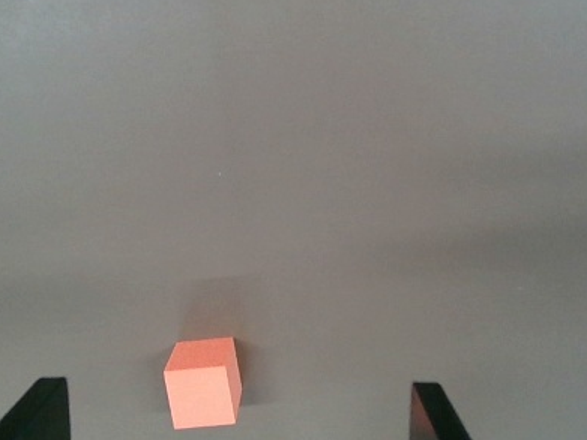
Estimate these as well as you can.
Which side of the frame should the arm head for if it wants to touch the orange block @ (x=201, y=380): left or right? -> left
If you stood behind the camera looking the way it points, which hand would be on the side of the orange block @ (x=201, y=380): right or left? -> left
